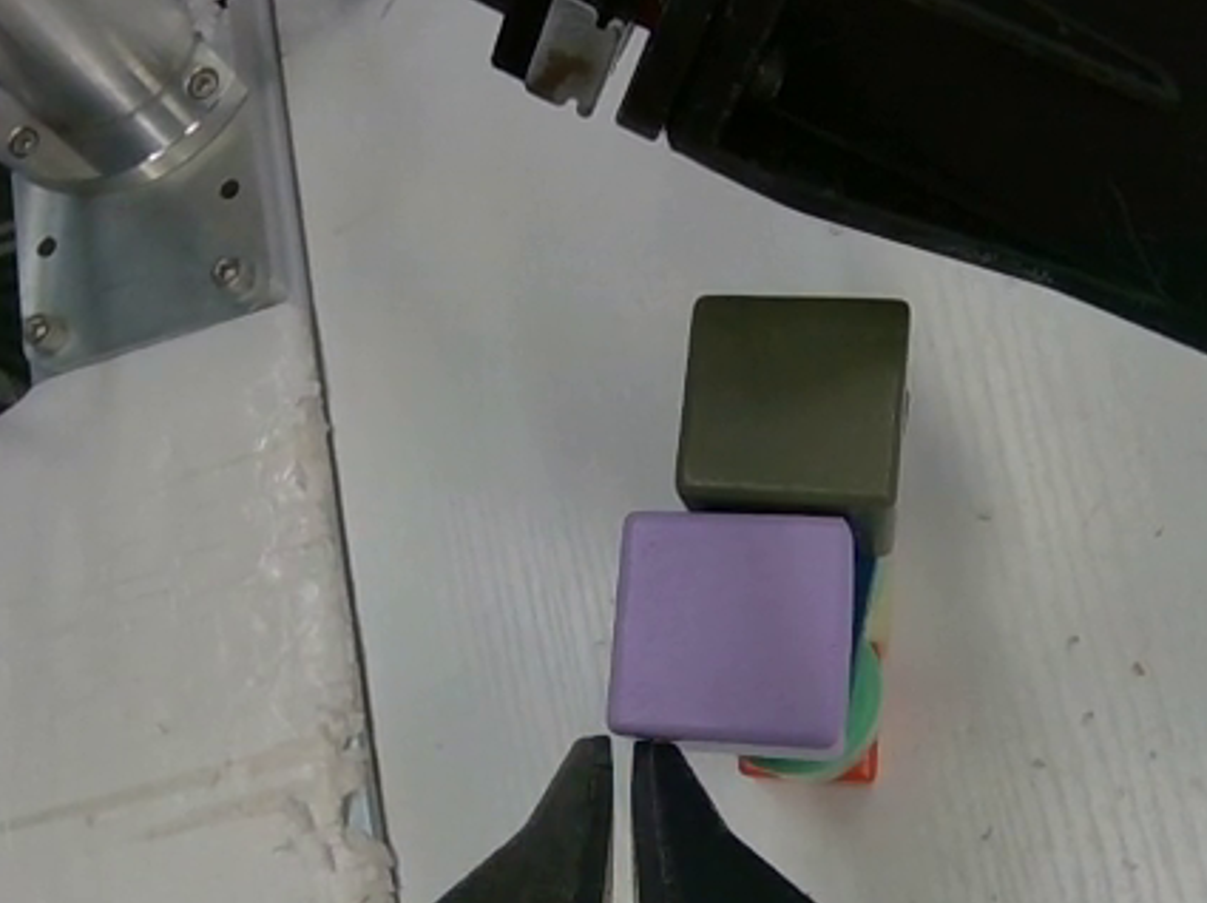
**Question:** For a two-finger grasp, how wide is the purple cube at (734, 648) in mm?
**Answer:** 30

**Question:** What's the range from the camera to the purple cube at (734, 648) in mm?
**Answer:** 140

